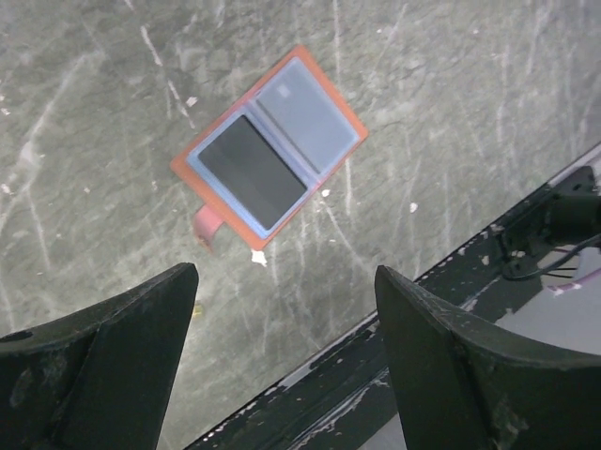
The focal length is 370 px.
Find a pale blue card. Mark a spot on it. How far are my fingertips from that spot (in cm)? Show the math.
Where the fingertips would meet: at (302, 273), depth: about 14.9 cm
Pale blue card: at (304, 117), depth: about 32.5 cm
Ahead = object depth - fingertip depth = 32.5 - 14.9 = 17.6 cm
Right of the fingertips: about 0.3 cm
Down from the fingertips: about -11.6 cm
Distance = sqrt(ahead^2 + right^2 + down^2) = sqrt(17.6^2 + 0.3^2 + (-11.6)^2) = 21.1 cm
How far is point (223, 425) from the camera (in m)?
0.324
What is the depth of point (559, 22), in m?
0.471
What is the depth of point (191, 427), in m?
0.313
